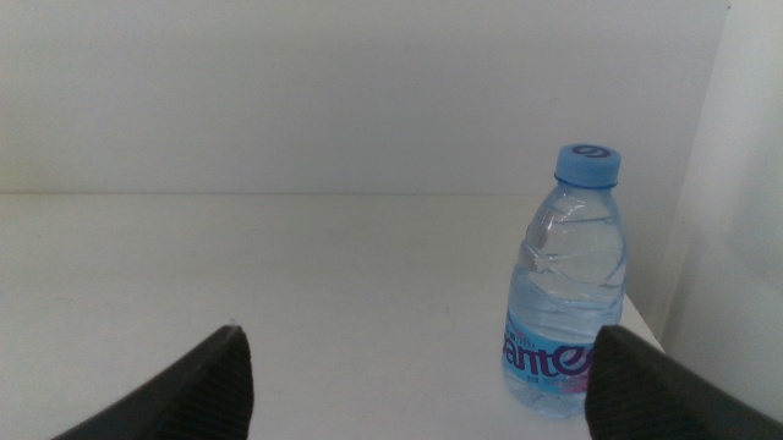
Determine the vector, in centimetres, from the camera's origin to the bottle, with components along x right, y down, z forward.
(9.4, 3.9, 29.9)
